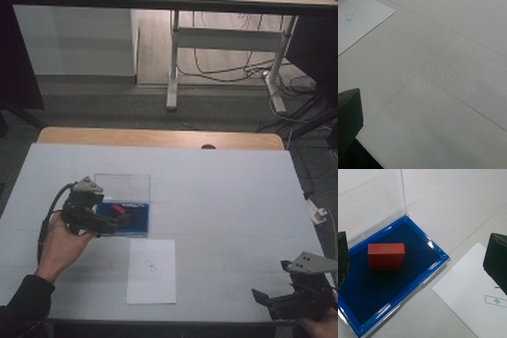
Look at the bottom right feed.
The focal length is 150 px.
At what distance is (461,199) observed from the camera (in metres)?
0.277

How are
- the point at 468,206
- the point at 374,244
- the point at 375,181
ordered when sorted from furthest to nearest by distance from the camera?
the point at 468,206
the point at 375,181
the point at 374,244

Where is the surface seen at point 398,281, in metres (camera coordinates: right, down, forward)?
(-0.026, 0.031, 0.166)

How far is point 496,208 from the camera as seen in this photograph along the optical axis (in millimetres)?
288

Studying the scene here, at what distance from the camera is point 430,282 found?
19.0 cm

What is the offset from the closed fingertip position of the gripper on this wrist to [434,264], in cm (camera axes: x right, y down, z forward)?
(2.1, 1.8, 7.9)

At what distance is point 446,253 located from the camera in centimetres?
21.6

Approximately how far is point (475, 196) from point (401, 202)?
14.3 centimetres

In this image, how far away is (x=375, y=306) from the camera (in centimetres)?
14.8

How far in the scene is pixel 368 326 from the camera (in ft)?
0.455

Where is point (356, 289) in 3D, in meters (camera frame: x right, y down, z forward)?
(-0.068, 0.037, 0.151)

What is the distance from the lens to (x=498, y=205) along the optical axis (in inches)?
11.57

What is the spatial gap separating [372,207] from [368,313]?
0.152 meters

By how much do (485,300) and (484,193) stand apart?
206 mm

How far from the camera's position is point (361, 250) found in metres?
0.172

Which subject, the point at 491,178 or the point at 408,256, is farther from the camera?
the point at 491,178

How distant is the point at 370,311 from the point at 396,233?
0.098m

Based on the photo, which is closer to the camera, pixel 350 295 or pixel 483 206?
pixel 350 295

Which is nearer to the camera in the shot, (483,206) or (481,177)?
(483,206)

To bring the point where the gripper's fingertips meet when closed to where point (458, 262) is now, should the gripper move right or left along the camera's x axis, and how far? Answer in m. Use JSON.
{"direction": "right", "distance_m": 0.055}

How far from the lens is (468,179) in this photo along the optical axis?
311 millimetres

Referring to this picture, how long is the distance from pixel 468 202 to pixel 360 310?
0.242 metres

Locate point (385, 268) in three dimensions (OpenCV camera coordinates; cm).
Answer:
(-4.0, 1.6, 16.1)

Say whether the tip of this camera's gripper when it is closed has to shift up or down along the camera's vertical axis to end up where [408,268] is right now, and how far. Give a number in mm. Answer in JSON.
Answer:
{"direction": "down", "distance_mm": 22}

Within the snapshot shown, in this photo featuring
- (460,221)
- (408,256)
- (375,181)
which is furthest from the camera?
(460,221)

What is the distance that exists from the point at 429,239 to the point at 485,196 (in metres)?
0.169

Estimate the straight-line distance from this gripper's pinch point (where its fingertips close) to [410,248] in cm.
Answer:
8.3
